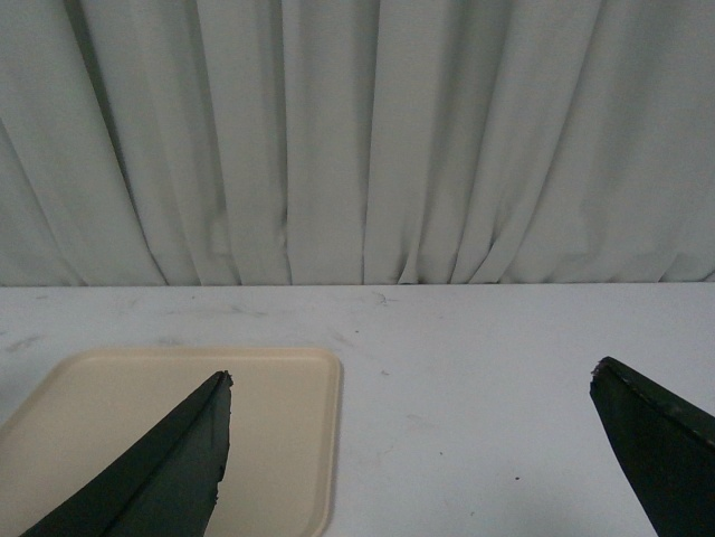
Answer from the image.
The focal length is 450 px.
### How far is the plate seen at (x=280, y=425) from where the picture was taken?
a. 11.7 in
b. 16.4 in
b.

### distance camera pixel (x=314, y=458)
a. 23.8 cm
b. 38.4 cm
b.

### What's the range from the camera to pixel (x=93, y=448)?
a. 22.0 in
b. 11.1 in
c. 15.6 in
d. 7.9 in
c.

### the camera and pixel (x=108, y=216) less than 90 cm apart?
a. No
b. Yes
b.

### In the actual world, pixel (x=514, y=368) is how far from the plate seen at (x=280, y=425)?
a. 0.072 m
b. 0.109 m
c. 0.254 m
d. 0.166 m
c.

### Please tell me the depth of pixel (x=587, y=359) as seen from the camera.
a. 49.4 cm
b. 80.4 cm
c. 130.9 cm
a.

